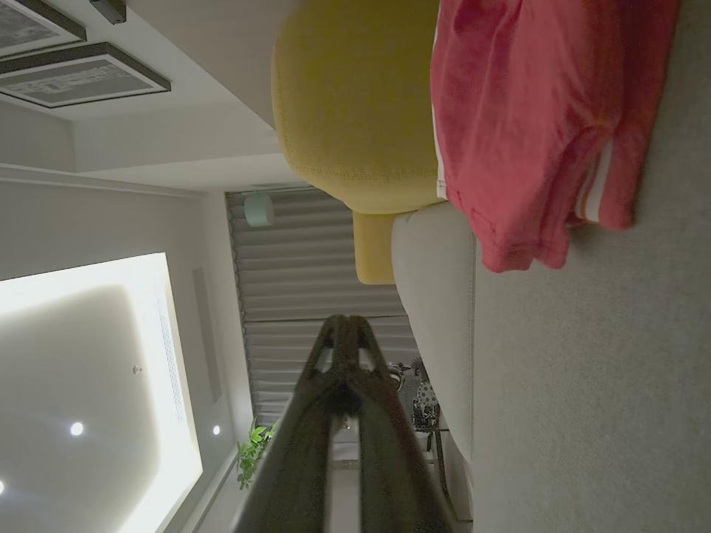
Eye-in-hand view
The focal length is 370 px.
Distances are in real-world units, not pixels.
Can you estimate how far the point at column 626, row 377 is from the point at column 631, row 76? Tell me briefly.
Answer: The distance is about 0.15 m.
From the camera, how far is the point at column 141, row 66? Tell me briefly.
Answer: That's 1.37 m.
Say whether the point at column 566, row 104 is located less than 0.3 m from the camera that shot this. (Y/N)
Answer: Y
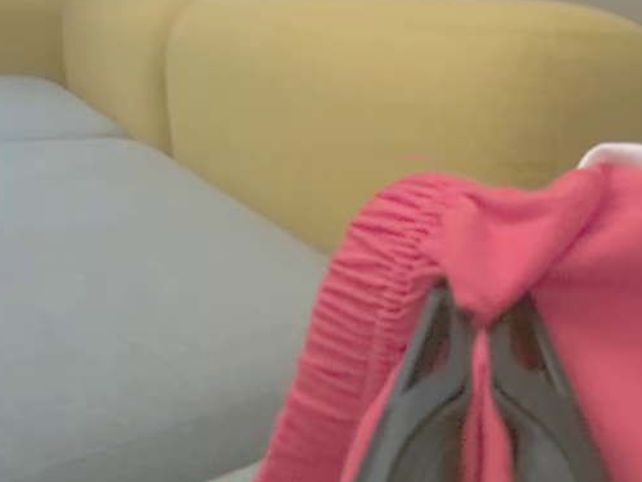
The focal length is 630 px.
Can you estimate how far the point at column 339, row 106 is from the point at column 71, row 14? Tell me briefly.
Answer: The distance is about 1.80 m.
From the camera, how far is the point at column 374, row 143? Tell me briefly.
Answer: That's 0.79 m.
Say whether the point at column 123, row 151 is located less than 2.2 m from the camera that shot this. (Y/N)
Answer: Y
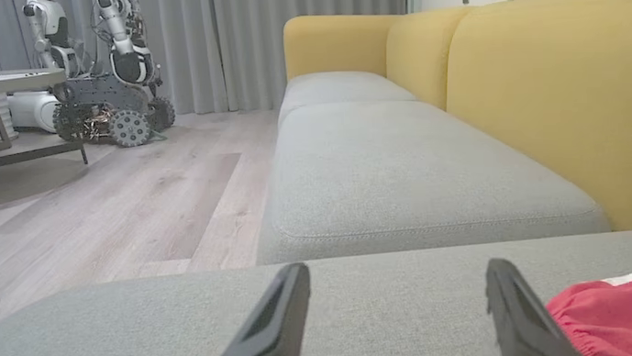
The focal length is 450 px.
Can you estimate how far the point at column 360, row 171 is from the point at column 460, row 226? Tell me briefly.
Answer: The distance is about 0.23 m.
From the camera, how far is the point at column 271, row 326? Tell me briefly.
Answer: That's 0.08 m.
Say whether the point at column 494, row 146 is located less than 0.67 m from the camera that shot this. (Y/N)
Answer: N
